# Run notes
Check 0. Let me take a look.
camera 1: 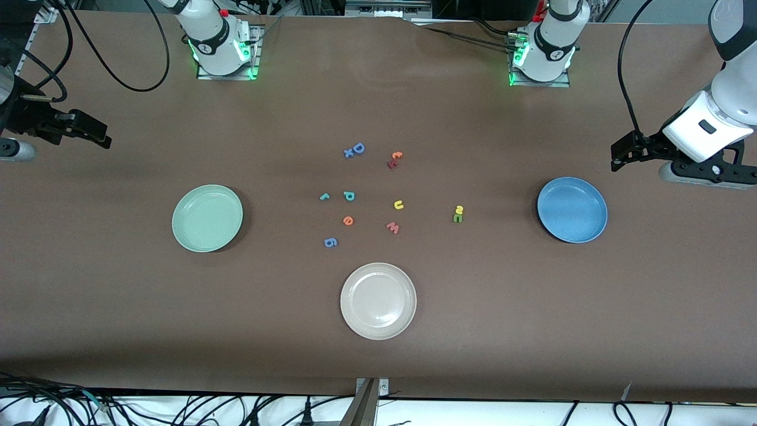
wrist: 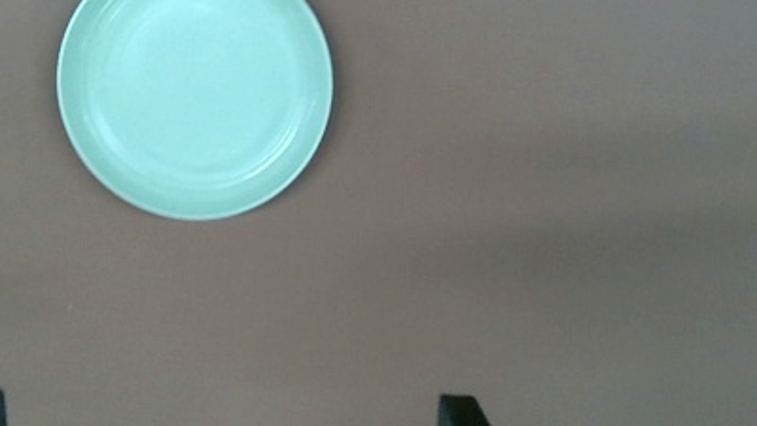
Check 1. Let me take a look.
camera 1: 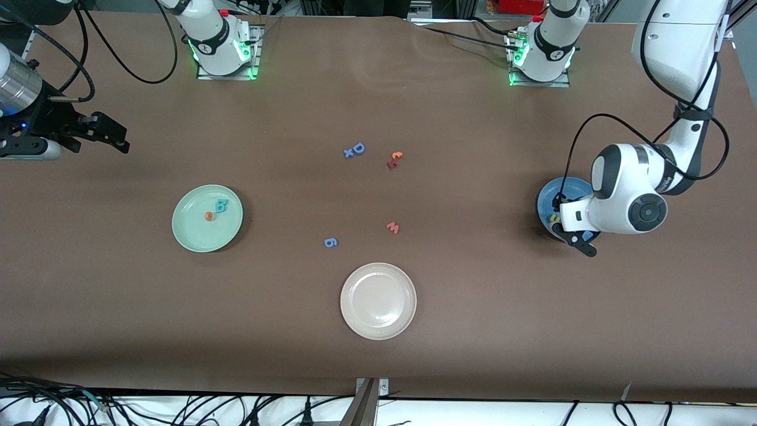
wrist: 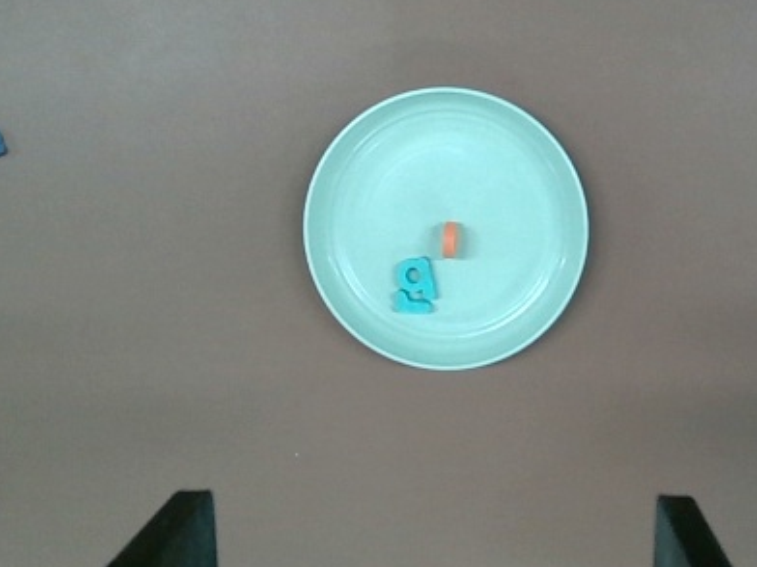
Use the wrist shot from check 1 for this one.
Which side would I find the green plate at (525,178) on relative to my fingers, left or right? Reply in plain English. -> Right, judging by the image.
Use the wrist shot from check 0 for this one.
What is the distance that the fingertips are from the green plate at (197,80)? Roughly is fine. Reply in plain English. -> About 40 cm straight-line.
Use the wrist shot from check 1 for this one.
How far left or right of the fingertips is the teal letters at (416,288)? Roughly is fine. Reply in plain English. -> 4 cm left, approximately.
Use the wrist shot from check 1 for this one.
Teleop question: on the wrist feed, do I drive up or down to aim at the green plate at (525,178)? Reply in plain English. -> Up, in the camera frame.
